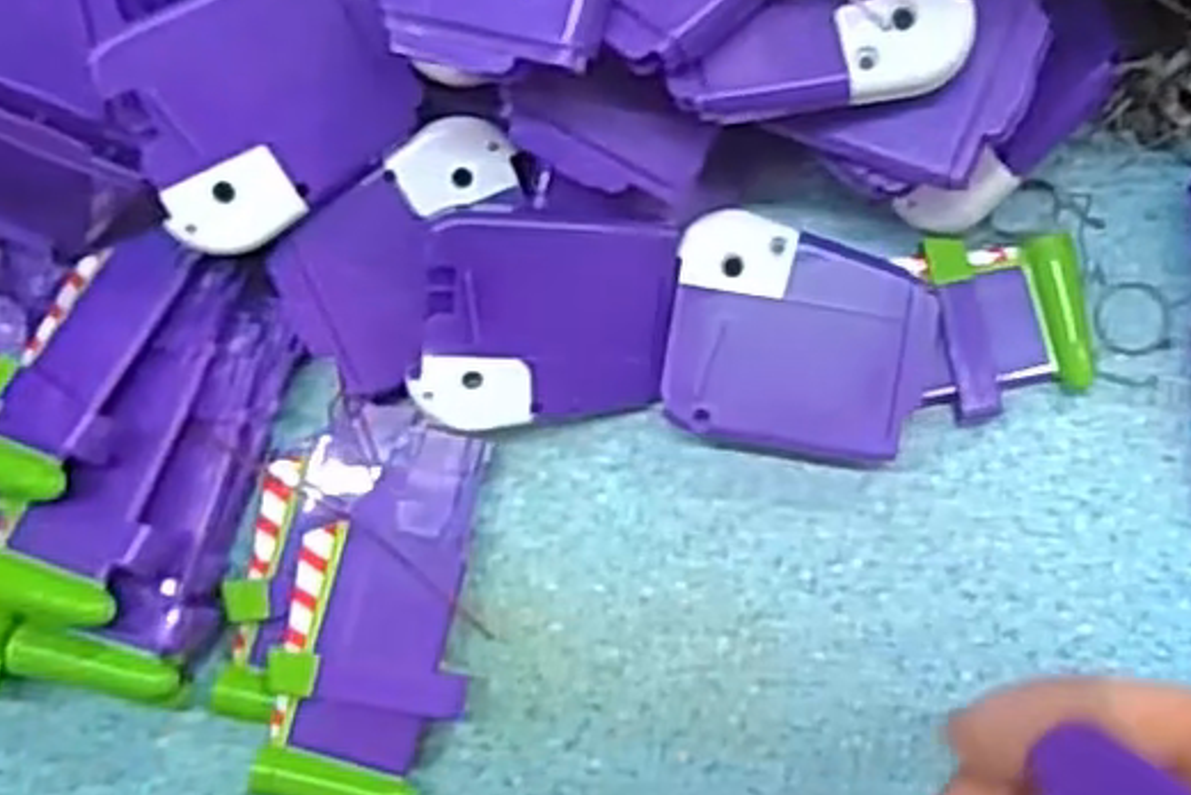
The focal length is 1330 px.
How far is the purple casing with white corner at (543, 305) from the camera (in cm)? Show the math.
Edge pixels: (424, 320), (669, 319)
Actual size ≈ 5.7 cm
Size in the image = sqrt((669 - 424)^2 + (320 - 319)^2) = 245 px
Depth = focal length * actual size / size in the image = 1330 * 5.7 / 245 = 30.9 cm
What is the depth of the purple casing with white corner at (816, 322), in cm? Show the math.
Edge pixels: (671, 317), (934, 364)
Actual size ≈ 6.4 cm
Size in the image = sqrt((934 - 671)^2 + (364 - 317)^2) = 267 px
Depth = focal length * actual size / size in the image = 1330 * 6.4 / 267 = 31.9 cm
